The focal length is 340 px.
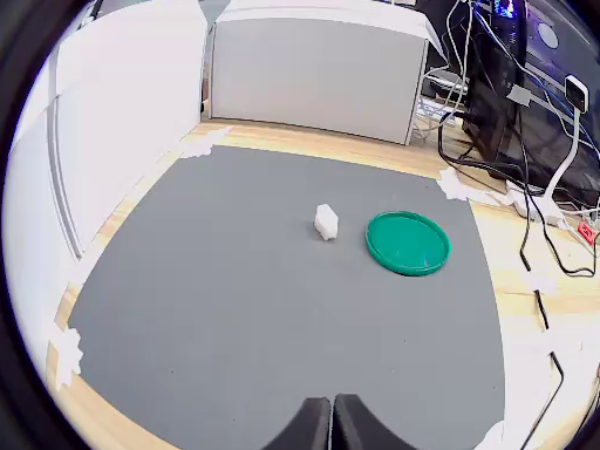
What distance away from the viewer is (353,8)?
38.7cm

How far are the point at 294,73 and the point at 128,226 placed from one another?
12.85 inches

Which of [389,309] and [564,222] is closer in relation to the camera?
[389,309]

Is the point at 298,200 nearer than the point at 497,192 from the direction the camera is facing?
Yes

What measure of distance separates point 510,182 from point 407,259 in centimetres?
26.8

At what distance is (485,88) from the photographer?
44.7 cm

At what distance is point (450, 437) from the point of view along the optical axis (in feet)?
0.500

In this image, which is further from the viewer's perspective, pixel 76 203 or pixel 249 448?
pixel 76 203

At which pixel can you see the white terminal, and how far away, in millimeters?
(325, 222), 306 millimeters

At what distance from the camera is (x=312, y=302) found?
0.836 ft

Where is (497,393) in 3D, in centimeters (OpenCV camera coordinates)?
(15.0, 13.5, 17.5)

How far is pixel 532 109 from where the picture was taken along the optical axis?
349mm

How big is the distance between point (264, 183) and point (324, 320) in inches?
7.61

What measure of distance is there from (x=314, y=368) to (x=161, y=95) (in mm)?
383

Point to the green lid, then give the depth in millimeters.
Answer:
(407, 241), 311 millimeters

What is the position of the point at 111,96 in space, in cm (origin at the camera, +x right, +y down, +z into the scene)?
(-21.9, -14.2, 26.5)

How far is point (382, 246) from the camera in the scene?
0.304 meters

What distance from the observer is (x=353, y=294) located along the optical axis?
0.262 meters

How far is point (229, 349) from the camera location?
216 mm
